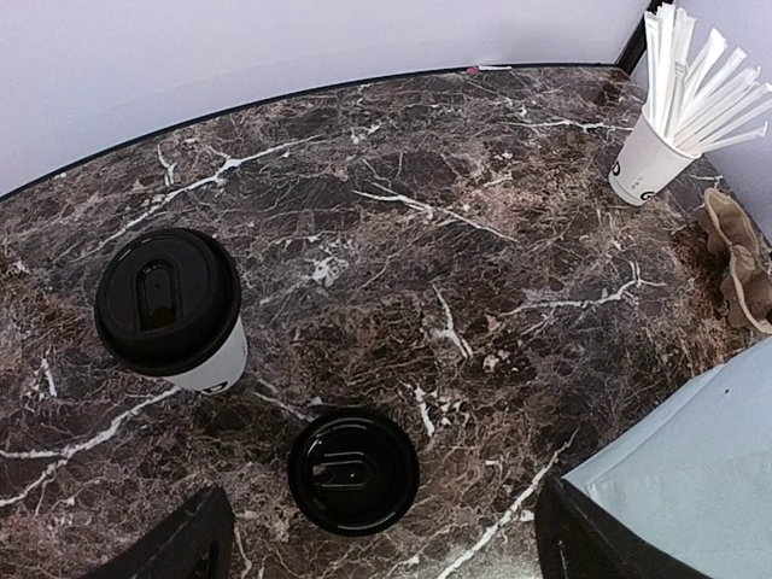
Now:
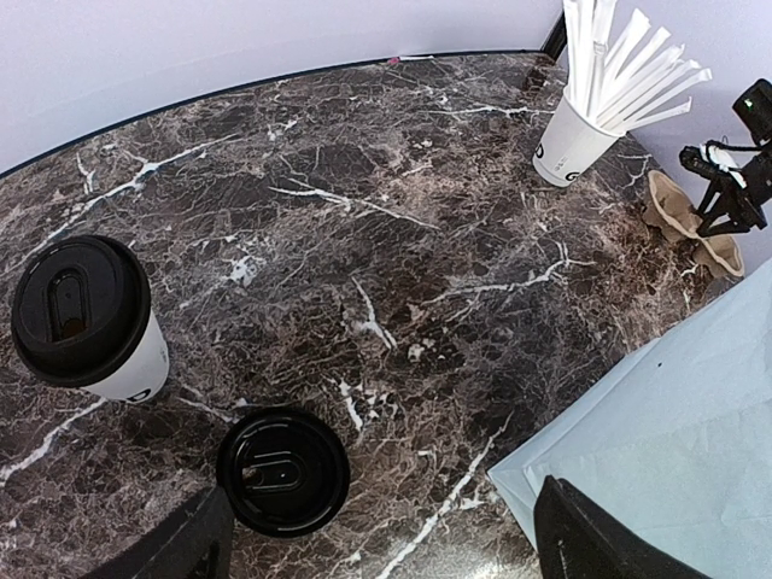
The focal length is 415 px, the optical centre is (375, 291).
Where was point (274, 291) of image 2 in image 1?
[355, 293]
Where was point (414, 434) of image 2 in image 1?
[483, 444]
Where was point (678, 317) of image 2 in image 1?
[742, 344]
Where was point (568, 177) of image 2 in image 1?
[643, 197]
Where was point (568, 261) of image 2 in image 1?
[640, 281]
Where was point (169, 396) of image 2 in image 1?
[244, 389]
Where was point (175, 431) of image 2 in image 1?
[248, 424]
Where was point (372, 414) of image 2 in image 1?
[444, 421]
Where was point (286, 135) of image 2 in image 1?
[369, 140]
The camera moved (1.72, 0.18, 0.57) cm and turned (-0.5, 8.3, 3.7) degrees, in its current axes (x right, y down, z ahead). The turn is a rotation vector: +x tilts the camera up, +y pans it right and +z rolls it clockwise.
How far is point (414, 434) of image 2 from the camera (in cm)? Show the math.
Match in image 1: (483, 444)
Lens distortion: too large to triangulate
Estimated depth ≈ 30.3 cm
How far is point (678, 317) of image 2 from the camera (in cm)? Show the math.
Match in image 1: (742, 344)
Lens distortion: too large to triangulate
Estimated depth ≈ 42.9 cm
